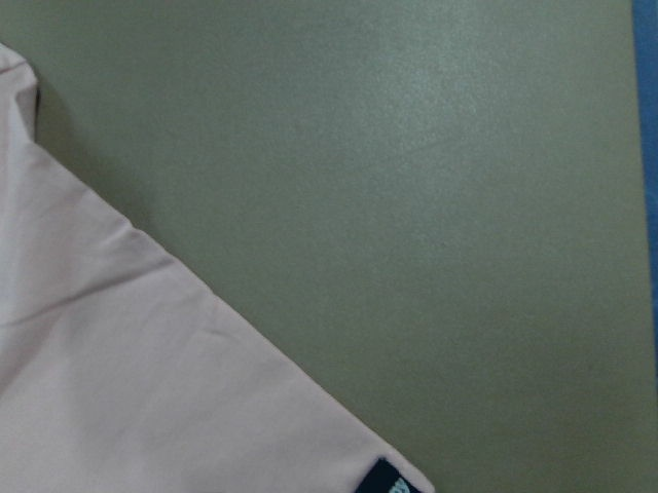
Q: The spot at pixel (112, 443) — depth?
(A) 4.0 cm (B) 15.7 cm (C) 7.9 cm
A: (B)
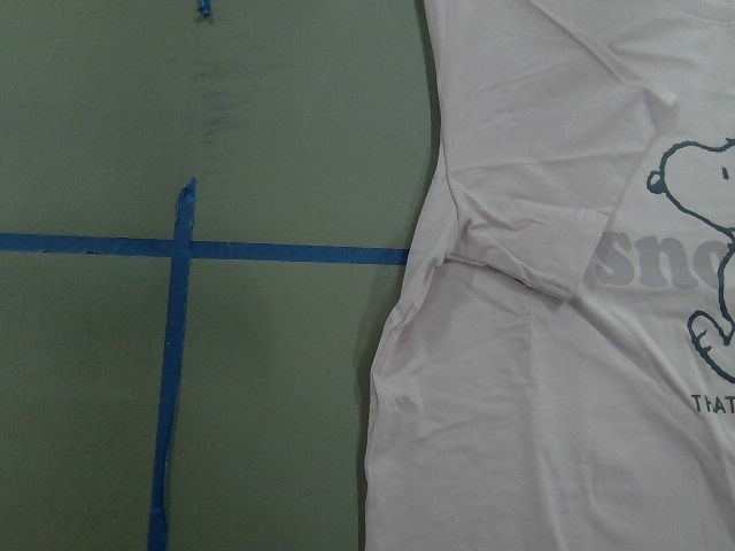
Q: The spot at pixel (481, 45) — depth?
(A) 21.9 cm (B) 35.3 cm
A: (B)
